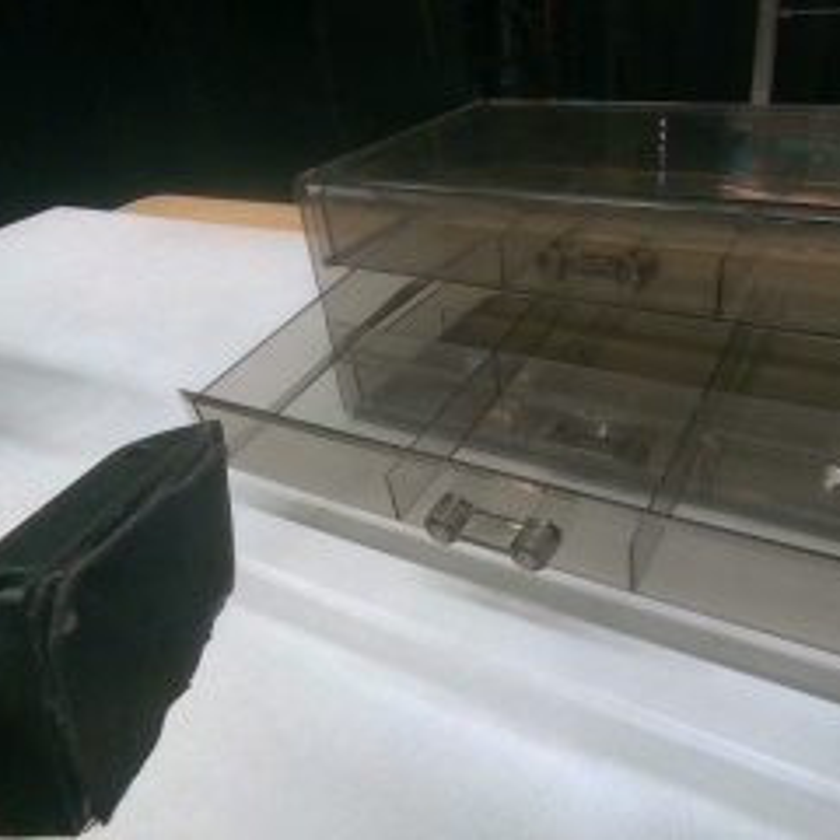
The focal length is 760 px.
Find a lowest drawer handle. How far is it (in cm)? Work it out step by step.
Location: (530, 537)
Edges: (431, 511), (554, 550)
Size in the image = sqrt((554 - 431)^2 + (550 - 511)^2) = 129 px
Actual size: about 3.5 cm
Distance from the camera = focal length * actual size / size in the image = 760 * 3.5 / 129 = 20.6 cm
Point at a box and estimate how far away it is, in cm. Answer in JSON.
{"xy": [617, 369], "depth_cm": 24.9}
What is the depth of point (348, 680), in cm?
21.6
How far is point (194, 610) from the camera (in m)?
0.080
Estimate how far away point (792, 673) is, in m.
0.203
